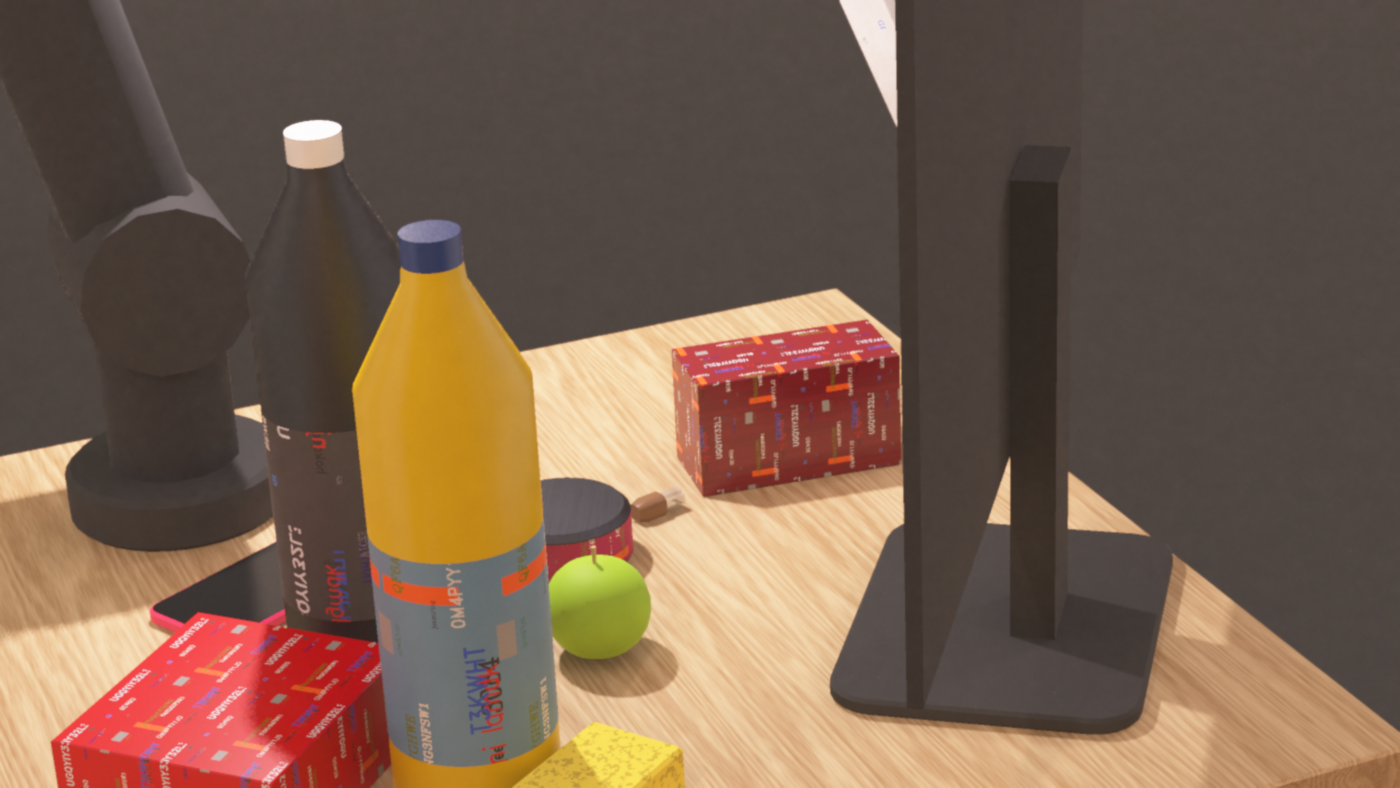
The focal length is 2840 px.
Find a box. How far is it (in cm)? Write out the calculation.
Pixel: (787, 407)
Edges: (777, 333), (799, 481)
Size in the image = √((799 − 777)² + (481 − 333)²) = 150 px
True size ≈ 9.5 cm
Distance from the camera = focal length × true size ÷ size in the image = 2840 × 9.5 ÷ 150 = 179.9 cm
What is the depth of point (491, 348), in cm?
136.3
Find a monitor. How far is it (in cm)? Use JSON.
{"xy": [995, 401], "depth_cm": 148.2}
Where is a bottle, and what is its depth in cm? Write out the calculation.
Pixel: (310, 372)
Edges: (301, 629), (332, 122)
Size in the image = √((332 − 301)² + (629 − 122)²) = 508 px
True size ≈ 28.9 cm
Distance from the camera = focal length × true size ÷ size in the image = 2840 × 28.9 ÷ 508 = 161.6 cm
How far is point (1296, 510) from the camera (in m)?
3.41
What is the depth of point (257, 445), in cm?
180.0
